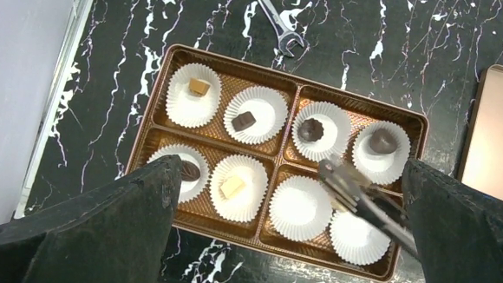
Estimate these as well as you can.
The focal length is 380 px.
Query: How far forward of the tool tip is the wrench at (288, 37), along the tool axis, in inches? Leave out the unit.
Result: 12.6
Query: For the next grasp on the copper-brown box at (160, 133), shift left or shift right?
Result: left
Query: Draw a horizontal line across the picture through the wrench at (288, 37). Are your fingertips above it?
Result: no
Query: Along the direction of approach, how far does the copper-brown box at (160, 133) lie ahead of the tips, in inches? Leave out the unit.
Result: 7.5
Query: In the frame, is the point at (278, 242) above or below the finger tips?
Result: below
